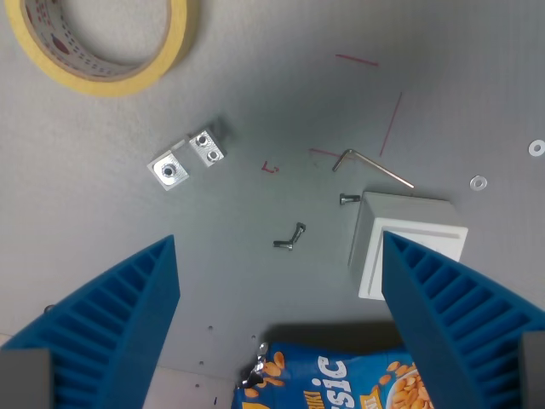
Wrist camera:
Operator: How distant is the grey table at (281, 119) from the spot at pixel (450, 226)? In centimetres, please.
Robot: 14.9 cm
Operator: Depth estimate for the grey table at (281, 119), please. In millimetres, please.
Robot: 397 mm
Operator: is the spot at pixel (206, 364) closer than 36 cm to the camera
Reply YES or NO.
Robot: NO
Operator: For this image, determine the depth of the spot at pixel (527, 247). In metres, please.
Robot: 0.448 m
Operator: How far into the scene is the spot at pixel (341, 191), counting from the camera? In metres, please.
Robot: 0.424 m
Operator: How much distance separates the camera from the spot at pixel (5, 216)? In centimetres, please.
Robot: 43.5 cm
